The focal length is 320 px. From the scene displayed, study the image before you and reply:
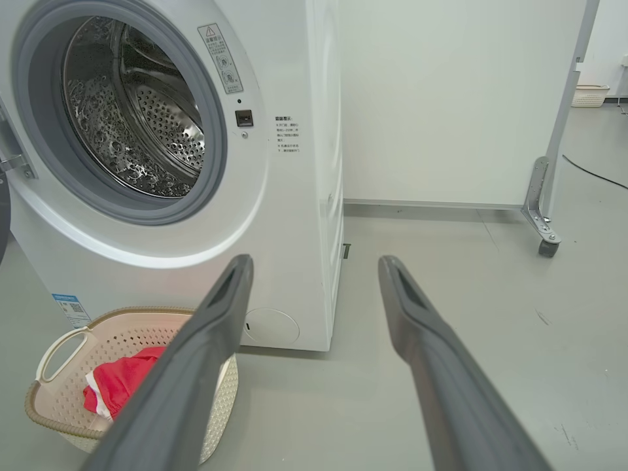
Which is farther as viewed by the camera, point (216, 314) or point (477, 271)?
point (477, 271)

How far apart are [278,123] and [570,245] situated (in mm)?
991

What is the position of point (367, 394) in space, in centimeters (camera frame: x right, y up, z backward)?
(9.8, -29.2, -57.2)

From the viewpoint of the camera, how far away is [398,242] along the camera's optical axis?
1.026 meters

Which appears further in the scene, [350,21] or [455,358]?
[350,21]

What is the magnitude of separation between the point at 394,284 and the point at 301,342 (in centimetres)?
55.0

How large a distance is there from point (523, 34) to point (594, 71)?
8.816ft

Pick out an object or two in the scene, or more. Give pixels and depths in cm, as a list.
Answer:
- washing machine (178, 268): 54.5 cm
- grey floor (538, 366): 60.8 cm
- red clothes (123, 386): 45.9 cm
- basket (106, 337): 56.3 cm

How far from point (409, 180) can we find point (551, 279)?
1.550ft

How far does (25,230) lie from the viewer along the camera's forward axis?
55.4 centimetres

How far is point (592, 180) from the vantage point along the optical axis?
136.8cm

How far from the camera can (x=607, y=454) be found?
18.10 inches

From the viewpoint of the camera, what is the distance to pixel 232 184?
0.478 m

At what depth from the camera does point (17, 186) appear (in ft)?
1.692

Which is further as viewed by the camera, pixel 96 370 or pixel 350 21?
pixel 350 21

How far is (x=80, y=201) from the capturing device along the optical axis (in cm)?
53.2

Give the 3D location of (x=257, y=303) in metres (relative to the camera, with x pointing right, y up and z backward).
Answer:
(-0.104, -0.121, -0.568)

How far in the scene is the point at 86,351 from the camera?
20.67 inches
